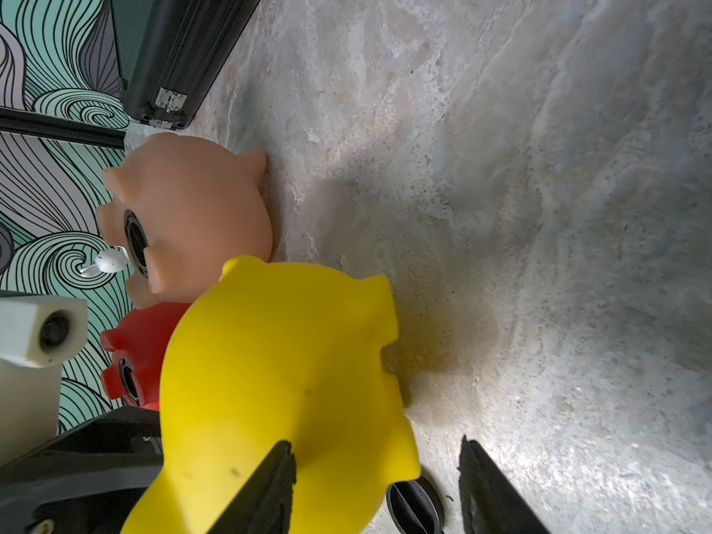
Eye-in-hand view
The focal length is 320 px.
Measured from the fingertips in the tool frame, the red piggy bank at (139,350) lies 0.200 m left, 0.087 m down and 0.153 m forward.
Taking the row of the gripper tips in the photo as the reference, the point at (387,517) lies below it.
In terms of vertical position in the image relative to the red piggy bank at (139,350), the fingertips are further down.
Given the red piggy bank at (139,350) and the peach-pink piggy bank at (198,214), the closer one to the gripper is the peach-pink piggy bank.
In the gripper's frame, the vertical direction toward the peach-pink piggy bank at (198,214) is up.
